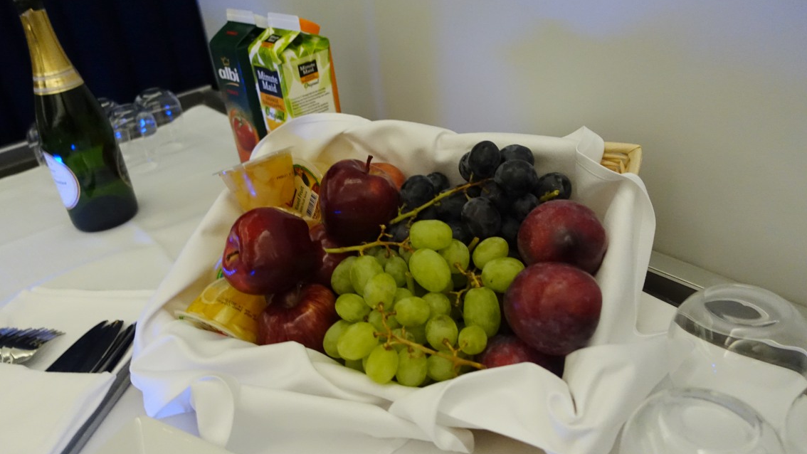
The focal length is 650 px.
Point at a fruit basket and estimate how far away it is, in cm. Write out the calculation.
Pixel: (393, 413)
Endpoints: (134, 380), (641, 289)
Span in pixels = sqrt((641 - 134)**2 + (380 - 289)**2) = 515 px
Actual span ~ 34.2 cm
Distance = focal length * actual span / span in pixels = 650 * 34.2 / 515 = 43.2 cm
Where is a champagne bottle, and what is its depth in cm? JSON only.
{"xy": [73, 127], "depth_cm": 74.3}
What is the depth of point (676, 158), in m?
0.55
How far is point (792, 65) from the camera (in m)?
0.46
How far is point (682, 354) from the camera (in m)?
0.41
